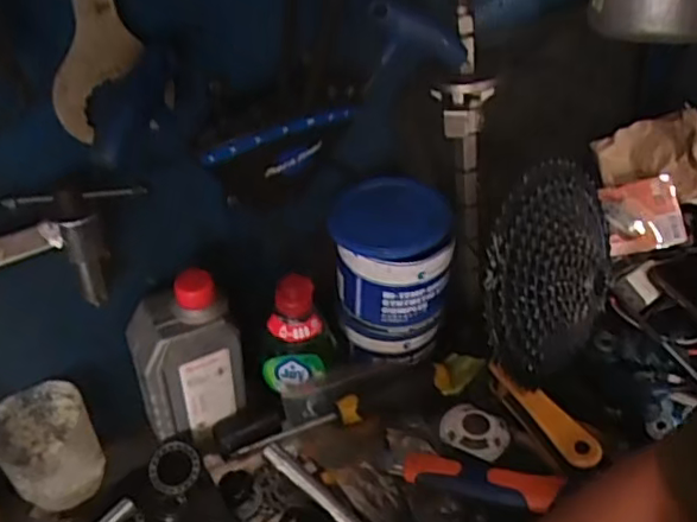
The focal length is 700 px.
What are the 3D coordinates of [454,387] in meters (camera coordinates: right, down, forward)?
(0.099, 0.118, 0.649)

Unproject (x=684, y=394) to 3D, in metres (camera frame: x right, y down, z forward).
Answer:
(0.286, 0.114, 0.586)

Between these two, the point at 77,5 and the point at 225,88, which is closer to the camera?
the point at 77,5

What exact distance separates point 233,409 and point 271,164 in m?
0.232

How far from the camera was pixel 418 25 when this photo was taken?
20.48 inches

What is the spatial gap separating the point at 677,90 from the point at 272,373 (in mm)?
559

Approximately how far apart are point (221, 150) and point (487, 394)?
33.6 centimetres

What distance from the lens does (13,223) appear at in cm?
47.3

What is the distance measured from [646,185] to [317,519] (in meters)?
0.477

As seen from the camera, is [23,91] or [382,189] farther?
[382,189]

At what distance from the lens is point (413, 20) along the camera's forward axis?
1.695ft

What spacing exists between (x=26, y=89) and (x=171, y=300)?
19.5cm

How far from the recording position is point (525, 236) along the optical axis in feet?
1.803

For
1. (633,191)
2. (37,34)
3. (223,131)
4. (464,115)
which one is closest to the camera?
(37,34)

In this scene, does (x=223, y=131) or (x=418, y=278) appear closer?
(x=223, y=131)

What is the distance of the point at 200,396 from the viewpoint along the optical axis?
22.97 inches

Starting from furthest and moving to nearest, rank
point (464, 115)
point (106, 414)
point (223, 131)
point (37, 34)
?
point (106, 414)
point (464, 115)
point (223, 131)
point (37, 34)

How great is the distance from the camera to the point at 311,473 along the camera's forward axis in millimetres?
600

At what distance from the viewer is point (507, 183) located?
844mm

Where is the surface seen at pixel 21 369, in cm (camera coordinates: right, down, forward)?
(-25.5, 8.5, 55.5)

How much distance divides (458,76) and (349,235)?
0.151 meters

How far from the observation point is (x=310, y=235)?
66.0 centimetres

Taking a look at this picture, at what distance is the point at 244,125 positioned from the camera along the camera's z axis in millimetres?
488
